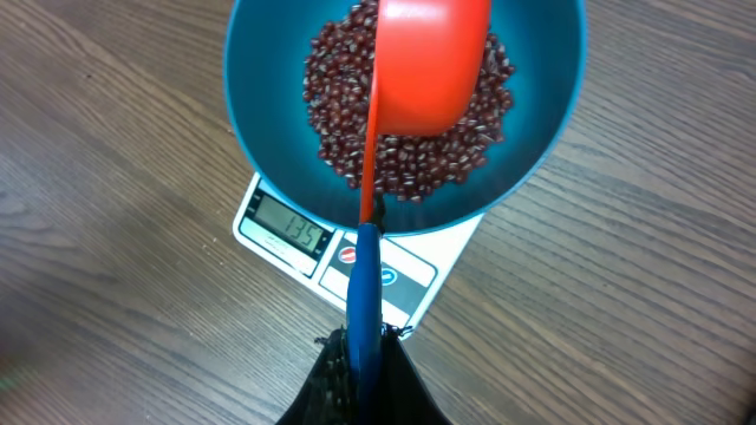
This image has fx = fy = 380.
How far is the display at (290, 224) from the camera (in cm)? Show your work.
Real size ~ 5.0 cm
Edges: (259, 205), (317, 241)
Size in the image = sqrt((317 - 259)**2 + (241 - 205)**2) = 68 px
Depth = focal length * real size / size in the image = 380 * 5.0 / 68 = 27.9 cm
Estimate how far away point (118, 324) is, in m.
0.323
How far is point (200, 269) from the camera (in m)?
0.307
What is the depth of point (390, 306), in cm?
25.9
